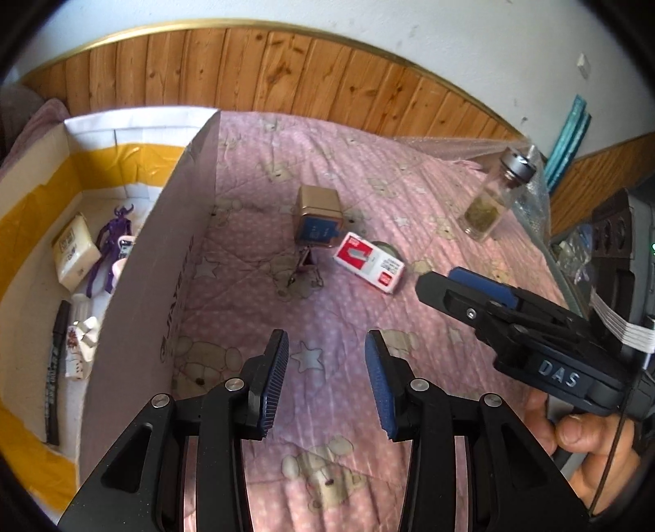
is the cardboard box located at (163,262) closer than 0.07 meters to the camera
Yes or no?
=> No.
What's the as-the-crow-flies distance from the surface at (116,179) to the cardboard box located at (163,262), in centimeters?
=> Approximately 21.2 centimeters.
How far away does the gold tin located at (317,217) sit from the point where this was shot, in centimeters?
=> Approximately 25.0 centimeters.
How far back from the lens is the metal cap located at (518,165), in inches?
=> Approximately 11.4 inches.
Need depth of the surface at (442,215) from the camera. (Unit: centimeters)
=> Approximately 40.9 centimeters.
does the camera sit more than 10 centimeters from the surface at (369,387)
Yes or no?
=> Yes.
